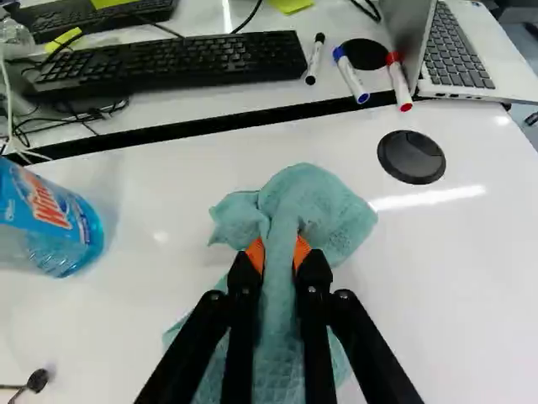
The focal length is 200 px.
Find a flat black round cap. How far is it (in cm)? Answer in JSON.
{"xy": [412, 156], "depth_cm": 27.1}
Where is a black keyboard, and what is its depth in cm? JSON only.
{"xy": [168, 62], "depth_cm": 31.4}
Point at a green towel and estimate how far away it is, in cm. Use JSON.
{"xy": [314, 197], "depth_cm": 17.8}
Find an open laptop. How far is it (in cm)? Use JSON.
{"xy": [455, 55], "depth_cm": 32.6}
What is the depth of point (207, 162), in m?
0.281
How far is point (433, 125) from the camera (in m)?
0.294
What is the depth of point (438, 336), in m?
0.195
